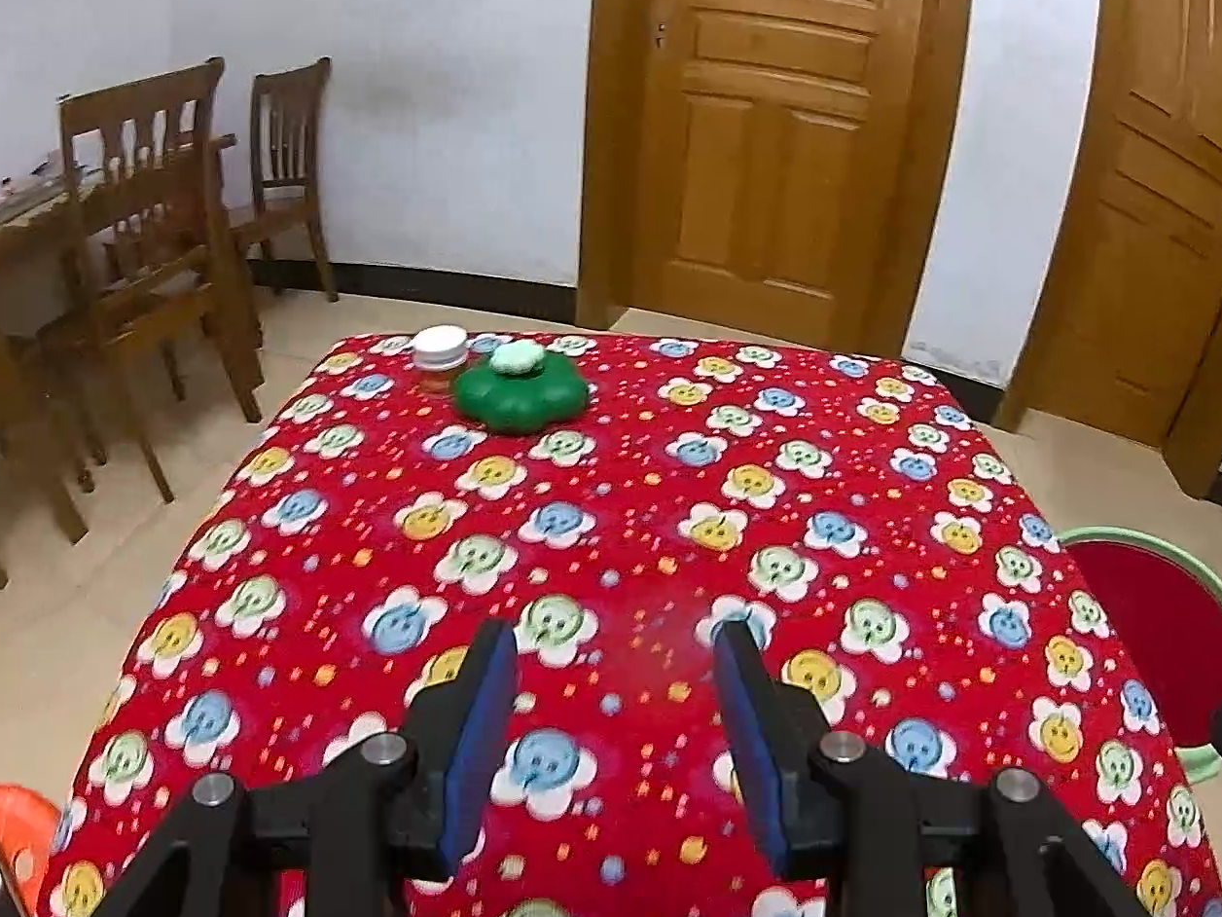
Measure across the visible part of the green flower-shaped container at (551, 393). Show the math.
True size ≈ 9.3 cm
Edge pixels: (454, 404), (586, 383)
Size in pixels = √((586 − 454)² + (404 − 383)²) = 134 px
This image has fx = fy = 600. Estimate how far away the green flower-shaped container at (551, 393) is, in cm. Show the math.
Distance from the camera = focal length × true size ÷ size in pixels = 600 × 9.3 ÷ 134 = 41.6 cm
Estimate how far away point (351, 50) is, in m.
1.442
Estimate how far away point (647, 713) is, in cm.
23.9
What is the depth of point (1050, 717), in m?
0.228
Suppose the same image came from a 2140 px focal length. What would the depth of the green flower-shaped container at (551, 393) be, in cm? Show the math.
Distance from the camera = focal length × true size ÷ size in pixels = 2140 × 9.3 ÷ 134 = 148.5 cm
